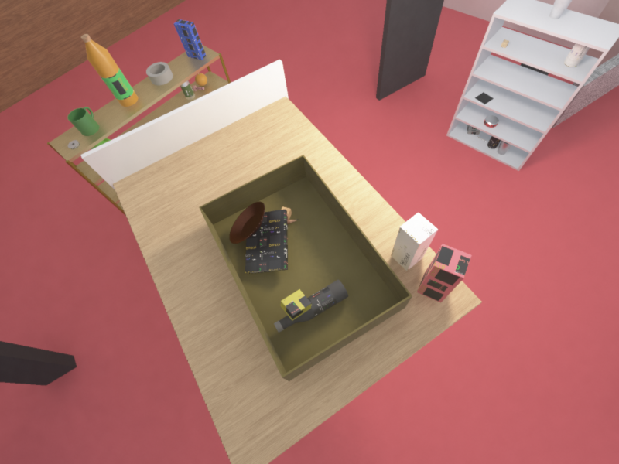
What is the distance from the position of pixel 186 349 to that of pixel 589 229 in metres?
2.31

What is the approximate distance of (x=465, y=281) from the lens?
1.88 meters

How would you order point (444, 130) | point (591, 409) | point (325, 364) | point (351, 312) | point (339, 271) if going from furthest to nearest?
point (444, 130) > point (591, 409) > point (339, 271) > point (351, 312) > point (325, 364)

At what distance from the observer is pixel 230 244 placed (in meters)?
1.14

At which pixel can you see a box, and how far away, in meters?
(444,273), 0.824 meters

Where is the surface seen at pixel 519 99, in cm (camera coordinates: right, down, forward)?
(131.3, -82.9, 204.4)

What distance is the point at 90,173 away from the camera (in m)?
1.60

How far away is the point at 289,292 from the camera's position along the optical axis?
1037 mm

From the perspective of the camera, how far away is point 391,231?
1.11 m

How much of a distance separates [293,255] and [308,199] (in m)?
0.23

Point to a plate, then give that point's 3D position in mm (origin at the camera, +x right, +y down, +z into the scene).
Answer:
[247,223], at (-208, -30, 1107)

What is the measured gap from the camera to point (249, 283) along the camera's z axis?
106.4cm

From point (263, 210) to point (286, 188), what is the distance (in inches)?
8.24

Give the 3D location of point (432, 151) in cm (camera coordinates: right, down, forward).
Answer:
(88.6, -58.1, 234.8)

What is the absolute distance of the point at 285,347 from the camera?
3.146ft

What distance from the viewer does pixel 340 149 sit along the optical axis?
2.43 metres

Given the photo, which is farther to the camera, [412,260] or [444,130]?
[444,130]

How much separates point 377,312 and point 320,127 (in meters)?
1.90

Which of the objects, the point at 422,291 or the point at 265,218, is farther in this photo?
the point at 265,218

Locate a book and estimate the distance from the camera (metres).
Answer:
(268, 244), 1.073 metres
